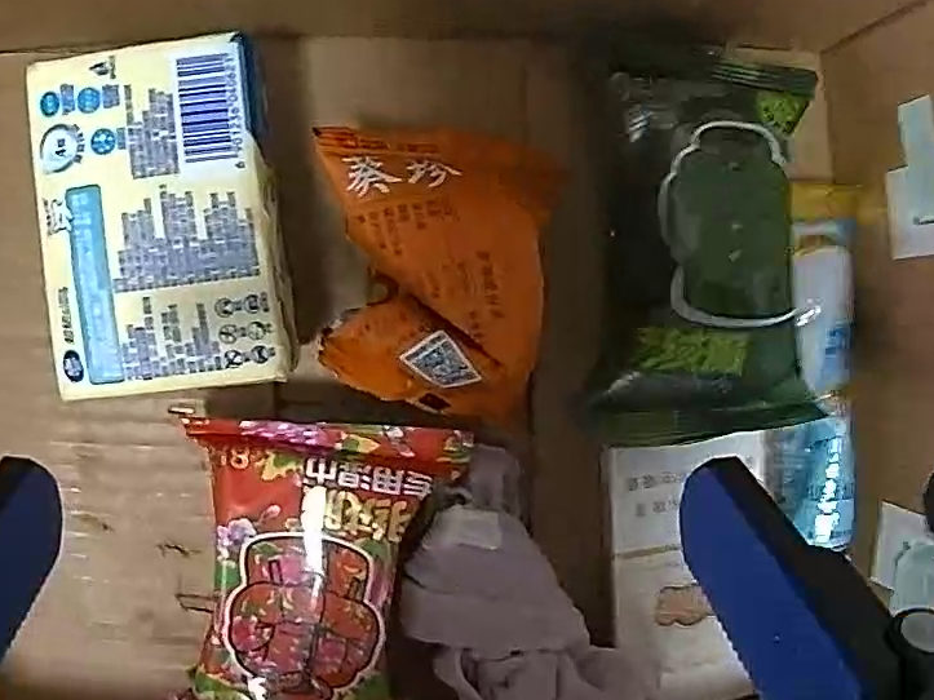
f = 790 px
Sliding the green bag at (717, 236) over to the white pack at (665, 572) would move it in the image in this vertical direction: down.
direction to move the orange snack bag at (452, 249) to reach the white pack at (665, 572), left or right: right
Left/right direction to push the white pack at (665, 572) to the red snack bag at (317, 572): left.
